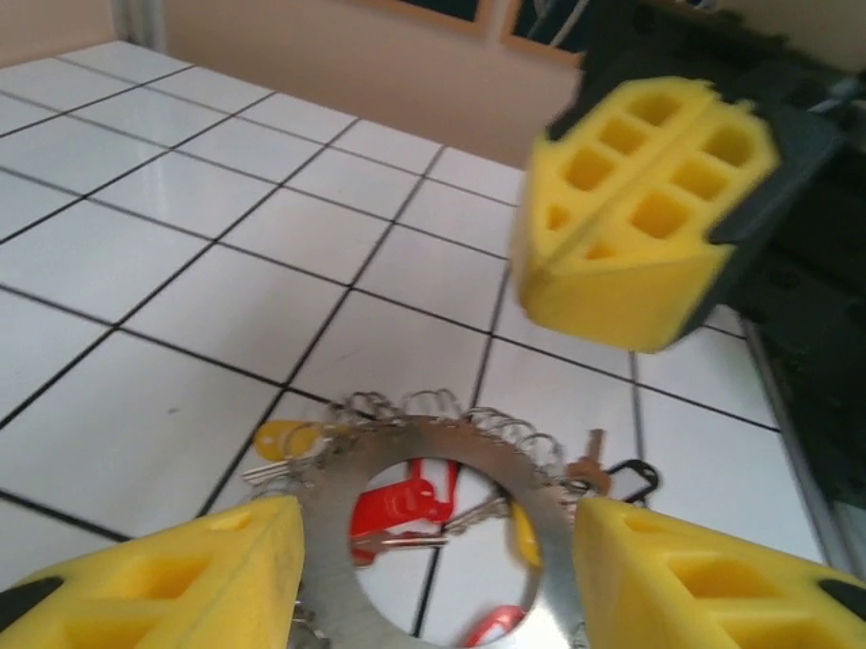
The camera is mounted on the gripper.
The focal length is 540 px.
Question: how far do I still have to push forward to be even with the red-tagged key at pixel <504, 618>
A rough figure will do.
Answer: about 71 millimetres

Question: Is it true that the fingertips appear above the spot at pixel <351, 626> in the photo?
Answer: yes

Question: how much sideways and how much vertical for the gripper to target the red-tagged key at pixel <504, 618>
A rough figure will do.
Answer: 28 millimetres right, then 128 millimetres down

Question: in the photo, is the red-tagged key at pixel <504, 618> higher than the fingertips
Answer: no

